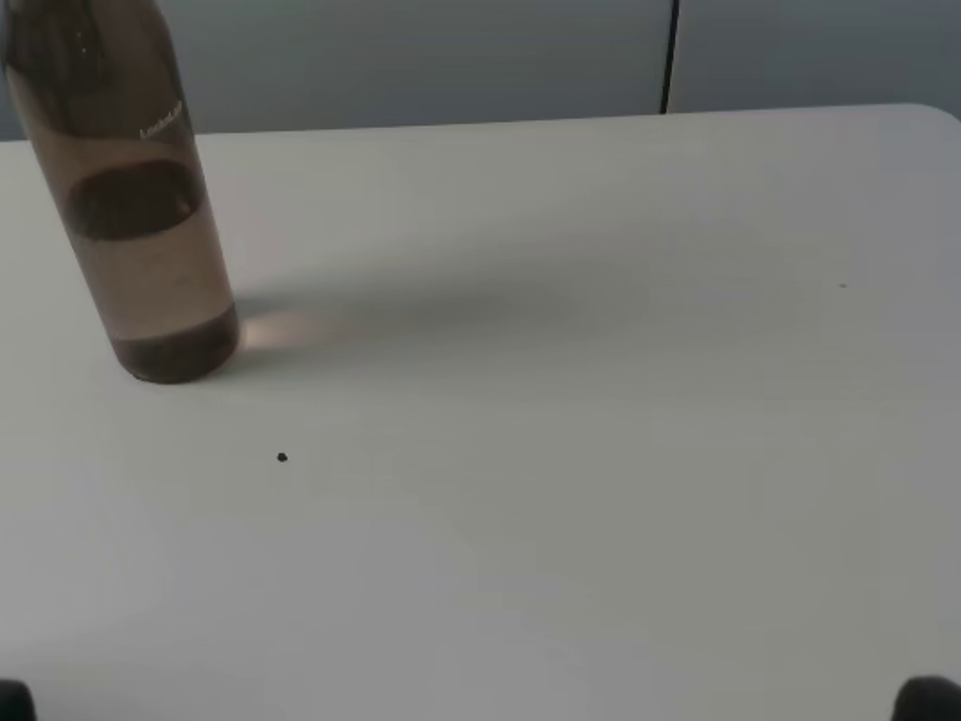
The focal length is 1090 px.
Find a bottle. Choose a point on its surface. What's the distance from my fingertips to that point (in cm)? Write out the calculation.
Where the fingertips would meet: at (446, 706), depth ≈ 12.0 cm
Bottle: at (90, 63), depth ≈ 41.4 cm
Ahead = object depth - fingertip depth = 41.4 - 12.0 = 29.4 cm
Right of the fingertips ≈ -12.8 cm
Down from the fingertips ≈ -16.9 cm
Straight-line distance = sqrt(ahead^2 + right^2 + down^2) = sqrt(29.4^2 + (-12.8)^2 + (-16.9)^2) = 36.2 cm
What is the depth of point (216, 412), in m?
0.53
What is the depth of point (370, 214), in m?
0.64
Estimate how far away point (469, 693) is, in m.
0.42
